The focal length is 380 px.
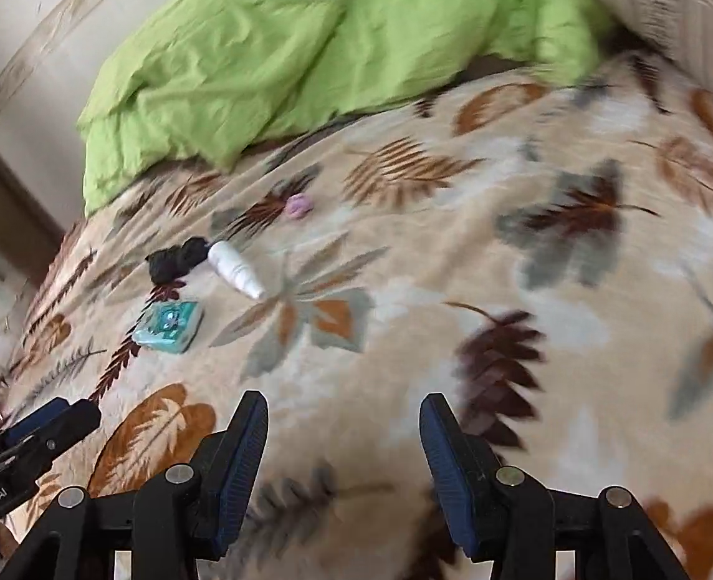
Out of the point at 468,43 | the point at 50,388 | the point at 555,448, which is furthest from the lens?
the point at 468,43

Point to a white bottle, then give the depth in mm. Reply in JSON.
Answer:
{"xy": [237, 269], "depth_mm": 366}

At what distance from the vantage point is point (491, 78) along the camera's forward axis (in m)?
0.515

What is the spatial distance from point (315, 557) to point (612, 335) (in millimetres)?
233

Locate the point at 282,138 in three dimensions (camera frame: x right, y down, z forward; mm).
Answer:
(-119, -248, 583)

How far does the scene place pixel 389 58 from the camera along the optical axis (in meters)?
0.509

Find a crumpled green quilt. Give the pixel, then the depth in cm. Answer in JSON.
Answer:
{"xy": [325, 56], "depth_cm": 52.9}

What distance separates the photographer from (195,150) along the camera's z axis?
561 millimetres

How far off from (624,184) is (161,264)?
50.2 cm

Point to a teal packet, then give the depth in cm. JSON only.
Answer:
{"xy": [169, 328], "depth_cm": 35.1}

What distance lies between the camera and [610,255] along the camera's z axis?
0.247m

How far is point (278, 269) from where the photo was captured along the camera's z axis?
377 mm

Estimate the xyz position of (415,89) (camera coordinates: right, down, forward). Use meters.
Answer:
(0.091, -0.303, 0.519)

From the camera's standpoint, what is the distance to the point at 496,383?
0.223m

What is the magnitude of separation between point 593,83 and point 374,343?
46.7cm

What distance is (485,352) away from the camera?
24.1 cm

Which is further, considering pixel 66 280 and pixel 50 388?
pixel 66 280

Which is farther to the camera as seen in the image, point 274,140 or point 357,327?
point 274,140

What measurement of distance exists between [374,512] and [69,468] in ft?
1.084

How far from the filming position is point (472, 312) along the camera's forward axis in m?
0.266
